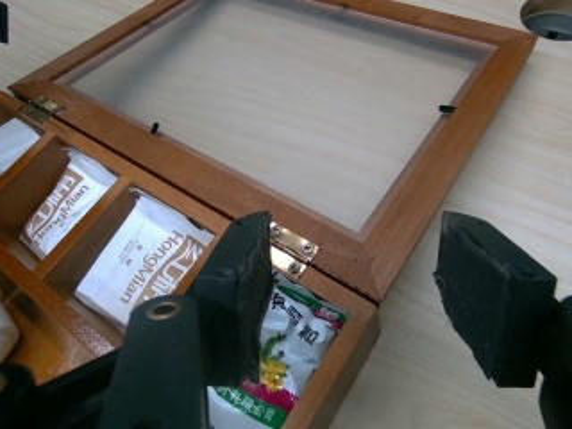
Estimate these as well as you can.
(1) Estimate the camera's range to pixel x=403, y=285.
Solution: around 0.185 metres
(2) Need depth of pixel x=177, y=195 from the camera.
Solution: around 0.176 metres
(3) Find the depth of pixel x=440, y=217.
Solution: around 0.196 metres
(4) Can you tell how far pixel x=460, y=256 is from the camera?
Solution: around 0.085 metres
